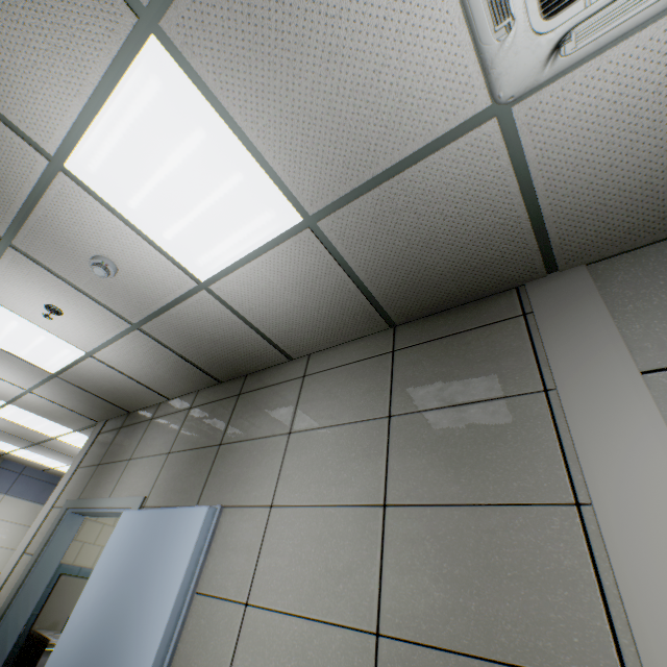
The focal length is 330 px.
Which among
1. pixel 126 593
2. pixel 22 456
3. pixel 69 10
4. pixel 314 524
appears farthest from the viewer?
pixel 22 456

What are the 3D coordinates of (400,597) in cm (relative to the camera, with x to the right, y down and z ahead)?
(28, 111, 140)

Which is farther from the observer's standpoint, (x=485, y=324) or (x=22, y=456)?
(x=22, y=456)

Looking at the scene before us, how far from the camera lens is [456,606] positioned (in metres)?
1.27

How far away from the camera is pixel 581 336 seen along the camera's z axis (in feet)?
5.17

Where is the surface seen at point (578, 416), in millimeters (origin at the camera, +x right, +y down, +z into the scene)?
(1020, 344, 1386)

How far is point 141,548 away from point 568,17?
3555 millimetres

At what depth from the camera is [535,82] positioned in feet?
4.02

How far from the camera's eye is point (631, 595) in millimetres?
1021

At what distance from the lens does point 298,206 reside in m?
1.81

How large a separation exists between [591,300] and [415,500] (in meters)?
1.31

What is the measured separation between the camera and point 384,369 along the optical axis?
2236mm

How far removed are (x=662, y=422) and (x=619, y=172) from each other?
3.42 feet

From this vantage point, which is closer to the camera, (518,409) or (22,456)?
(518,409)

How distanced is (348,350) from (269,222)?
113cm

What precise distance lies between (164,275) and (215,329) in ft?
1.96

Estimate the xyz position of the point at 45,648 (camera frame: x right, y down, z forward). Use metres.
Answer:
(-2.96, 3.24, 3.43)

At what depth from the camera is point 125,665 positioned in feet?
5.84

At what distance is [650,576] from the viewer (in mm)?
1020

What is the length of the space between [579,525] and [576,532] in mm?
25

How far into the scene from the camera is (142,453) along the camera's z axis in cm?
362

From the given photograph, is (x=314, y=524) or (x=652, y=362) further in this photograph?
(x=314, y=524)

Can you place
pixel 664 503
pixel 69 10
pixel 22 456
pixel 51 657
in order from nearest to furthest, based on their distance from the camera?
pixel 664 503 → pixel 69 10 → pixel 51 657 → pixel 22 456
